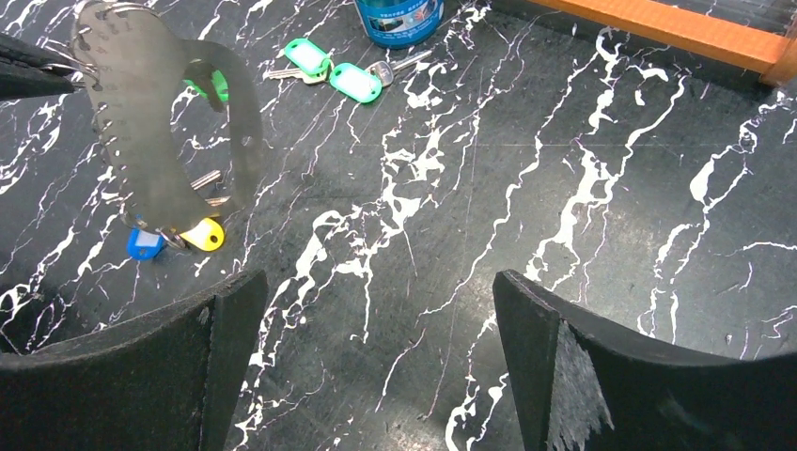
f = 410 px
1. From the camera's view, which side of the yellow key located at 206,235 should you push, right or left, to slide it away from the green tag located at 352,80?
right
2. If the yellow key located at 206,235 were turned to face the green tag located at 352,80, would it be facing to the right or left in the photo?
right
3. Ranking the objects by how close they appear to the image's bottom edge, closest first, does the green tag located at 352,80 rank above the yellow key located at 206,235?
no
